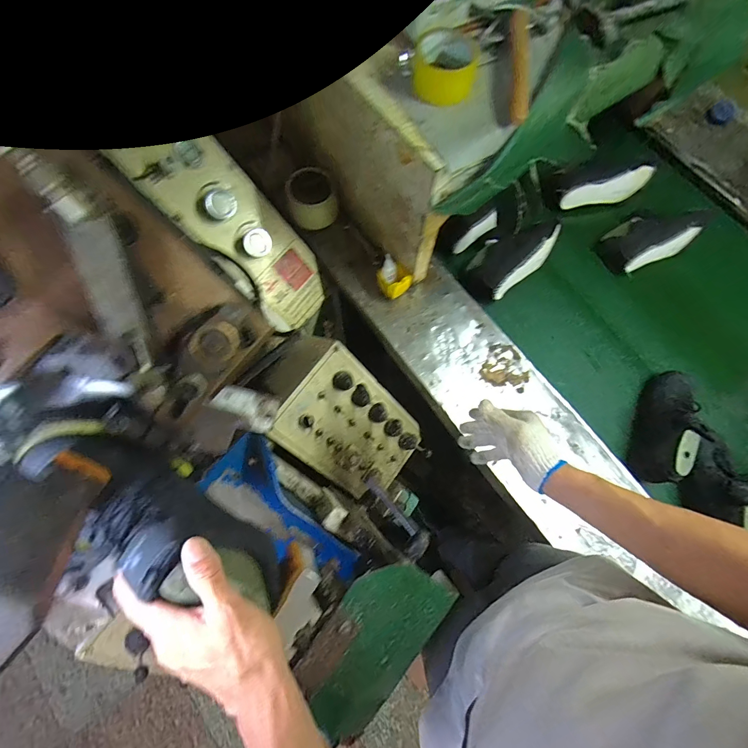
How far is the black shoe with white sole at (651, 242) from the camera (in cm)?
93.3
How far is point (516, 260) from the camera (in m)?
0.835
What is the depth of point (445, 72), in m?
0.512
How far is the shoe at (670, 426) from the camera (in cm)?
77.7
